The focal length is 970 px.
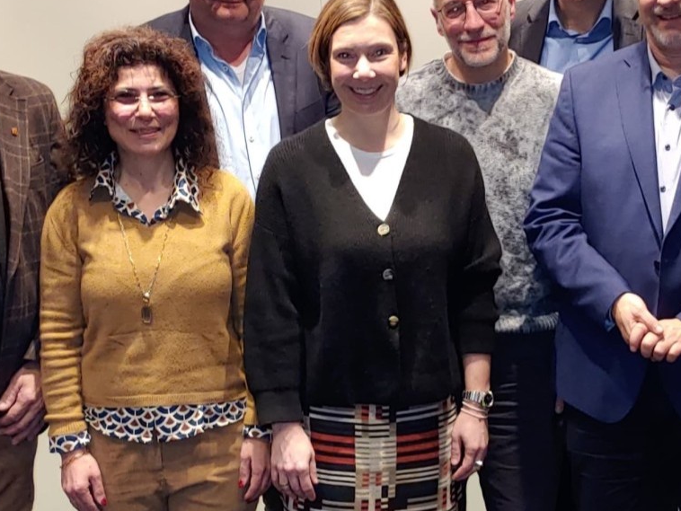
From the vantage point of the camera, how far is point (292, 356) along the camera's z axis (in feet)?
6.58

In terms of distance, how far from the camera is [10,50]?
12.0 ft

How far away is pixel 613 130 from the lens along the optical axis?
2.06m

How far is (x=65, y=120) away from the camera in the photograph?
7.41ft

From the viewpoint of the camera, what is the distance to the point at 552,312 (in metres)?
2.25

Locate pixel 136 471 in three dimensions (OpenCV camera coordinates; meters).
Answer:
(-0.43, 0.45, 2.10)

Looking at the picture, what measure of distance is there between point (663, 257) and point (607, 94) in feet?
1.24

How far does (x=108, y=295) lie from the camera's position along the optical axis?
2.06m

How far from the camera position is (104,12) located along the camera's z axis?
141 inches

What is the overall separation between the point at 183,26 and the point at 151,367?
952 mm

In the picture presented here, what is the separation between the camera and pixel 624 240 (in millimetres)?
2042

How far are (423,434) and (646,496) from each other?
0.54 metres

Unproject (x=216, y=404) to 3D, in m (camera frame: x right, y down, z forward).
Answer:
(-0.26, 0.32, 2.10)

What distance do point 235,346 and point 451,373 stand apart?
47 cm

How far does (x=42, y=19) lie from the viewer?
3.61m

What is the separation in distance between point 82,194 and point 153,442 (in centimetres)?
55

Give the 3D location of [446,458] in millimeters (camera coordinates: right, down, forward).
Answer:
(225, 427, 2065)

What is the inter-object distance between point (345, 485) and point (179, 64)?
3.16 ft
